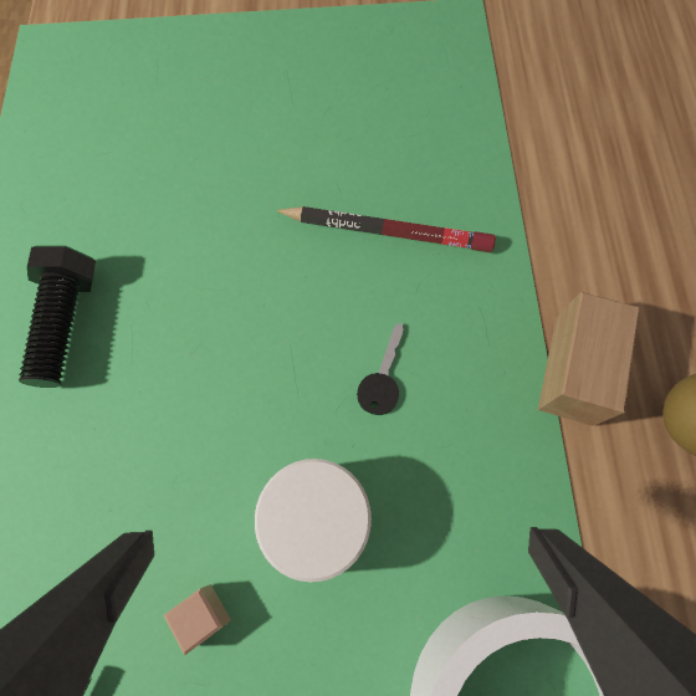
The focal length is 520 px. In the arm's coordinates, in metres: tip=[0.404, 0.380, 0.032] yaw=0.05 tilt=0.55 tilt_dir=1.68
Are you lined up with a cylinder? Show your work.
Cylinder: pixel (312, 520)
Going straight down, the gripper lands at: (351, 532)
Error right in the picture ≈ -0.016 m
Error up in the picture ≈ 0.006 m
Picture right, in the arm's axes = (cos(yaw), sin(yaw)) = (cos(0.05), sin(0.05)) = (0.999, 0.050)
Picture up, in the arm's axes = (-sin(yaw), cos(yaw)) = (-0.050, 0.999)
Move = error right * picture right + error up * picture up = -0.016 * (0.999, 0.050) + 0.006 * (-0.050, 0.999) = (-0.016, 0.005) m
New position = tip + move = (0.404, 0.380) + (-0.016, 0.005) = (0.388, 0.385) m
Distance to move = sqrt((-0.016)^2 + 0.005^2) = 0.017 m
Lined up (within 0.02 m)? 0.017 < 0.02, so yes
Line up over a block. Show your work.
Block: pixel (196, 618)
Going straight down, the gripper lands at: (351, 532)
Error right in the picture ≈ -0.068 m
Error up in the picture ≈ -0.035 m
Picture right, in the arm's axes = (cos(yaw), sin(yaw)) = (cos(0.05), sin(0.05)) = (0.999, 0.050)
Picture up, in the arm's axes = (-sin(yaw), cos(yaw)) = (-0.050, 0.999)
Move = error right * picture right + error up * picture up = -0.068 * (0.999, 0.050) + (-0.035) * (-0.050, 0.999) = (-0.066, -0.038) m
New position = tip + move = (0.404, 0.380) + (-0.066, -0.038) = (0.338, 0.342) m
Distance to move = sqrt((-0.066)^2 + (-0.038)^2) = 0.076 m
Already lined up (within 0.02 m)? 0.076 >= 0.02, so no
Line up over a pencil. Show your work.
Pencil: pixel (393, 228)
Going straight down, the gripper lands at: (351, 532)
Error right in the picture ≈ 0.025 m
Error up in the picture ≈ 0.164 m
Picture right, in the arm's axes = (cos(yaw), sin(yaw)) = (cos(0.05), sin(0.05)) = (0.999, 0.050)
Picture up, in the arm's axes = (-sin(yaw), cos(yaw)) = (-0.050, 0.999)
Move = error right * picture right + error up * picture up = 0.025 * (0.999, 0.050) + 0.164 * (-0.050, 0.999) = (0.017, 0.165) m
New position = tip + move = (0.404, 0.380) + (0.017, 0.165) = (0.421, 0.545) m
Distance to move = sqrt(0.017^2 + 0.165^2) = 0.166 m
Already lined up (within 0.02 m)? 0.166 >= 0.02, so no
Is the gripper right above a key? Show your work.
Key: pixel (382, 382)
Going straight down, the gripper lands at: (351, 532)
Error right in the picture ≈ 0.017 m
Error up in the picture ≈ 0.075 m
Picture right, in the arm's axes = (cos(yaw), sin(yaw)) = (cos(0.05), sin(0.05)) = (0.999, 0.050)
Picture up, in the arm's axes = (-sin(yaw), cos(yaw)) = (-0.050, 0.999)
Move = error right * picture right + error up * picture up = 0.017 * (0.999, 0.050) + 0.075 * (-0.050, 0.999) = (0.013, 0.076) m
New position = tip + move = (0.404, 0.380) + (0.013, 0.076) = (0.417, 0.456) m
Distance to move = sqrt(0.013^2 + 0.076^2) = 0.077 m
Lined up (within 0.02 m)? 0.077 >= 0.02, so no
